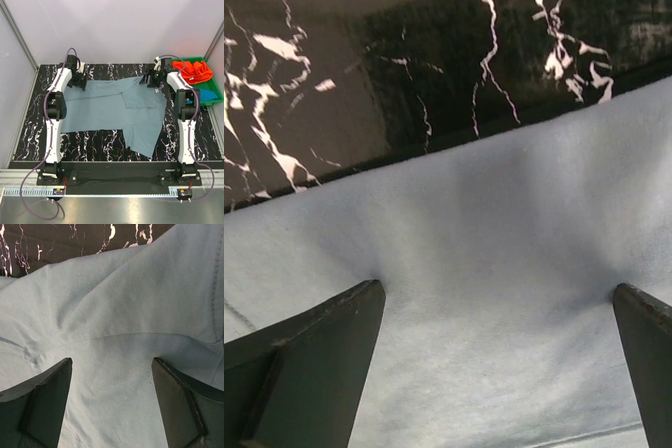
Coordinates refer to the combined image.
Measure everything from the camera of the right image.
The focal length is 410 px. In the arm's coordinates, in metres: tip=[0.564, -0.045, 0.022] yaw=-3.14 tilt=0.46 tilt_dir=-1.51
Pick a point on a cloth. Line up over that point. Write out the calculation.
Cloth: pixel (512, 245)
Going straight down, the gripper lands at: (497, 287)
Error right in the image ≈ 0.004 m
Error up in the image ≈ 0.018 m
Image right, in the arm's axes = (cos(yaw), sin(yaw)) = (cos(-3.14), sin(-3.14)) = (-1.000, -0.002)
Image up, in the arm's axes = (-sin(yaw), cos(yaw)) = (0.002, -1.000)
Move = error right * image right + error up * image up = 0.004 * (-1.000, -0.002) + 0.018 * (0.002, -1.000) = (-0.004, -0.018) m
Target = tip + move = (0.564, -0.045) + (-0.004, -0.018) = (0.560, -0.063) m
Distance to move = sqrt((-0.004)^2 + (-0.018)^2) = 0.018 m
Lined up before the move (within 0.02 m)? 0.018 < 0.02, so yes
